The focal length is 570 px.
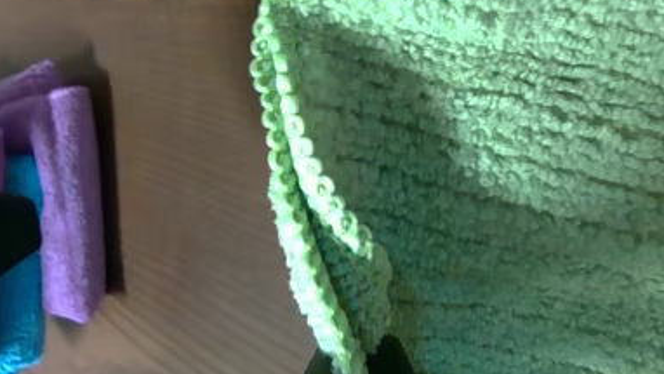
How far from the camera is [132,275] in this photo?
0.975 feet

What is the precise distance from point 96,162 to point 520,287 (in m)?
0.23

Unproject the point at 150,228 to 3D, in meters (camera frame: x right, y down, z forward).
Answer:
(-0.090, 0.021, 0.284)

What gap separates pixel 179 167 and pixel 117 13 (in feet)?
0.30

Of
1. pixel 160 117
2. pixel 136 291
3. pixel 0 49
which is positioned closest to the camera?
pixel 160 117

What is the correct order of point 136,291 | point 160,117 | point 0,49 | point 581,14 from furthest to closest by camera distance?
point 0,49 → point 136,291 → point 160,117 → point 581,14

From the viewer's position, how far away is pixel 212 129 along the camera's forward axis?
0.820 ft

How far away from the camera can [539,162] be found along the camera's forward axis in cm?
13.5

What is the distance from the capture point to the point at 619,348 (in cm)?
13.3

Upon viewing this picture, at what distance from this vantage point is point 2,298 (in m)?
0.29

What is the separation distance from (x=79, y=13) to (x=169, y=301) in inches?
6.52

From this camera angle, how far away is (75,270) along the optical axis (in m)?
0.29

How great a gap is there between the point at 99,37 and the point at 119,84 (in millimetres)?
30

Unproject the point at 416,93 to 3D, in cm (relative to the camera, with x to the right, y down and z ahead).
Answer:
(2.2, -2.4, 14.5)

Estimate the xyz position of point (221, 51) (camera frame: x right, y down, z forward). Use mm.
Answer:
(-47, -58, 243)

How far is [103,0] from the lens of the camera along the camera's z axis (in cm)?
29.6

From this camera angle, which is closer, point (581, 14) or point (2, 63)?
point (581, 14)

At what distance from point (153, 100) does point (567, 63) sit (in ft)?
0.66

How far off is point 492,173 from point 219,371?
0.17 meters

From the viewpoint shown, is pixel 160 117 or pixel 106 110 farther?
pixel 106 110

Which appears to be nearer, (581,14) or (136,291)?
(581,14)

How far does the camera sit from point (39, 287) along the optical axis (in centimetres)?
30.3

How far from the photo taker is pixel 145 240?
0.945 ft
